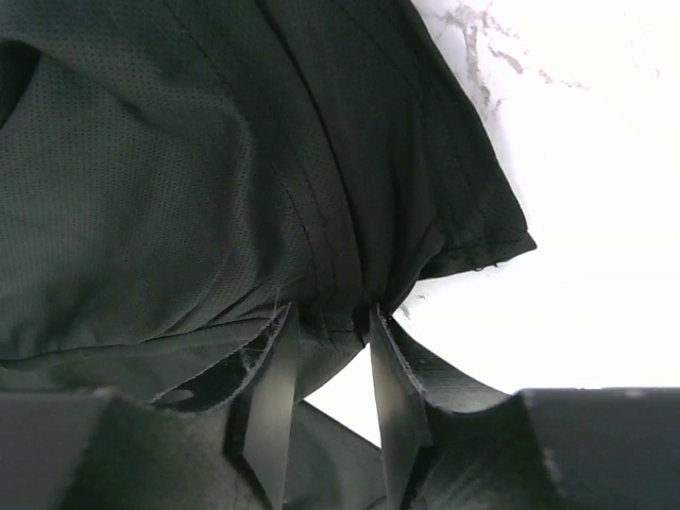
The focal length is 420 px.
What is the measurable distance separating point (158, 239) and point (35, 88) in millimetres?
56

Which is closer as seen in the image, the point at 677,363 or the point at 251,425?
the point at 251,425

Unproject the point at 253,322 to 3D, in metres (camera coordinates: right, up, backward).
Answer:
(-0.033, -0.026, -0.162)

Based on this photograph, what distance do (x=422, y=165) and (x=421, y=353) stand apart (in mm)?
50

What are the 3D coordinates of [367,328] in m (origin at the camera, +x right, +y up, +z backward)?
(0.010, -0.026, -0.148)

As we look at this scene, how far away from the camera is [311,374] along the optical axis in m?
0.170

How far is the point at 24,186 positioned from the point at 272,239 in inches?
3.56

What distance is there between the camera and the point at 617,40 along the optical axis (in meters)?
0.089

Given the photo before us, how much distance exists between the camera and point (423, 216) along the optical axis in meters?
0.120

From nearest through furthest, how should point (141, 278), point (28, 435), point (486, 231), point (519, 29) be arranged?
1. point (28, 435)
2. point (519, 29)
3. point (486, 231)
4. point (141, 278)

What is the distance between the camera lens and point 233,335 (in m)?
0.169

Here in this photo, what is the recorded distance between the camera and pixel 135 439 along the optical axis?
1.36 inches

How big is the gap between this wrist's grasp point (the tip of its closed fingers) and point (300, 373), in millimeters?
37

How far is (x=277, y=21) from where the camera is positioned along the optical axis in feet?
0.323

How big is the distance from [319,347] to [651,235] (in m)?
0.111

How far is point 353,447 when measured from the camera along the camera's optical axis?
20.7 centimetres

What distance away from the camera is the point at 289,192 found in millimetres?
123

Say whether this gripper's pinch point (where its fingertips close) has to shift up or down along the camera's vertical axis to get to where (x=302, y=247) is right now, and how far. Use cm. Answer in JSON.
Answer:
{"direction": "up", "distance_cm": 2.4}

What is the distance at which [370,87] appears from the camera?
0.337ft

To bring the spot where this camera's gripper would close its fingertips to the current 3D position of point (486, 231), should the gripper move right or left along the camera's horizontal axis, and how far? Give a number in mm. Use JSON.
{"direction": "right", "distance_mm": 44}

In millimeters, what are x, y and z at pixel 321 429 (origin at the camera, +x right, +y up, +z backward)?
(-8, -85, -204)

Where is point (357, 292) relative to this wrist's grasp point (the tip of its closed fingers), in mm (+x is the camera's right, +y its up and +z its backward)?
(8, 9, 11)

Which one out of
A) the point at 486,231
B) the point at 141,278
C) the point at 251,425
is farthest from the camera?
the point at 141,278

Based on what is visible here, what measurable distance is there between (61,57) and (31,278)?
10.9cm

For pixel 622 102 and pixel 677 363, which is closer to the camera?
pixel 622 102

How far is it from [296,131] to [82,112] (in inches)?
2.60
